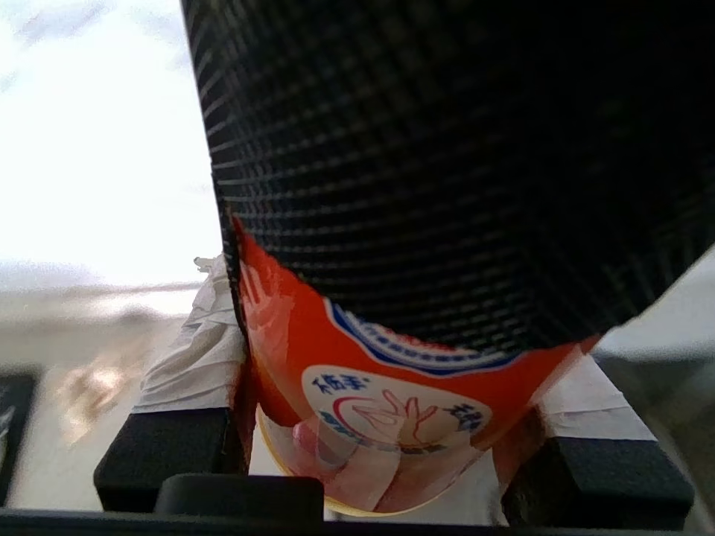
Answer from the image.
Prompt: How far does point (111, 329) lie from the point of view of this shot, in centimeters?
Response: I'd estimate 51.4 centimeters.

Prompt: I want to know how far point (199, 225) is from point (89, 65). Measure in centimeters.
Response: They're about 17.1 centimeters apart.

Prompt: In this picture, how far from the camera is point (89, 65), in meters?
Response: The depth is 0.310 meters.

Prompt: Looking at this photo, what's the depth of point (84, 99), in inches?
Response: Close to 12.9 inches.

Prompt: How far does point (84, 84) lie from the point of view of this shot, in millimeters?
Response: It's 320 millimeters away.

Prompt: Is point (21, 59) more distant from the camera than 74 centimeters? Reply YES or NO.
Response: NO

